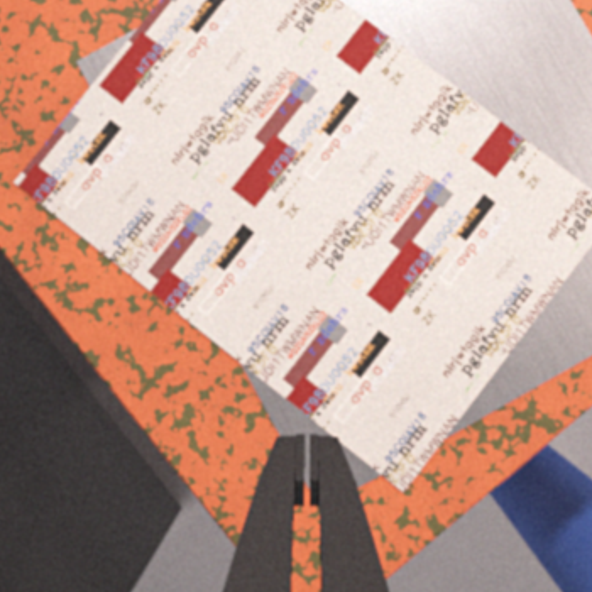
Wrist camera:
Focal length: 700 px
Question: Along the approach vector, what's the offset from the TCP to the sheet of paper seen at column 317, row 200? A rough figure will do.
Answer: 0.27 m

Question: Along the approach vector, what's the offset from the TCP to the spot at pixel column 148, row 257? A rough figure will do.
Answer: 0.26 m

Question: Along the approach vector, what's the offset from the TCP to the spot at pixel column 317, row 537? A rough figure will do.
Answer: 0.21 m

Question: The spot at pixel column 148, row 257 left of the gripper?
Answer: Yep

